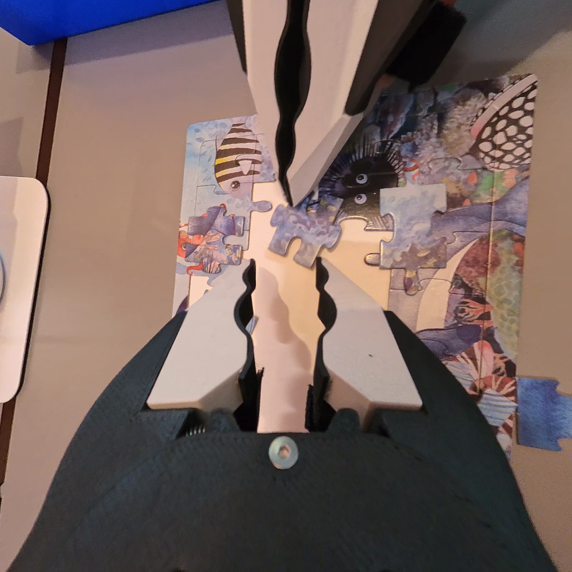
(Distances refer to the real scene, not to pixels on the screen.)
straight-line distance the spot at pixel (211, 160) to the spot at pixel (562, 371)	10 in.
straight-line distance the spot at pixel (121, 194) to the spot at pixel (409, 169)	9 in.
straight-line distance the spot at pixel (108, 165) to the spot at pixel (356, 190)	9 in.
